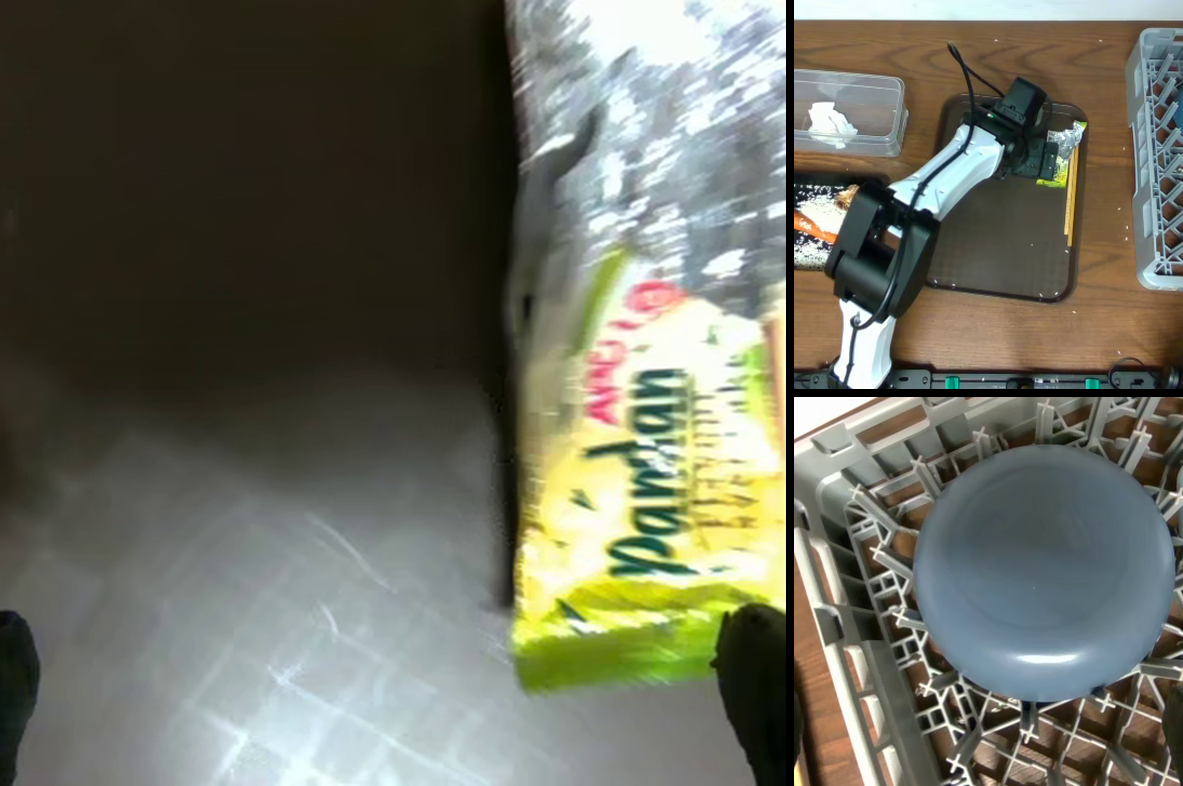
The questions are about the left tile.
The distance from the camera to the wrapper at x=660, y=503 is 0.131 m.
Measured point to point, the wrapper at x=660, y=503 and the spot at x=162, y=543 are 0.092 m apart.
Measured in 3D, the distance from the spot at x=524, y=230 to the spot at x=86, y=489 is 0.092 m.
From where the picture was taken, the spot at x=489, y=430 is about 0.142 m away.
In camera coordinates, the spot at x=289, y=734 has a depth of 0.142 m.
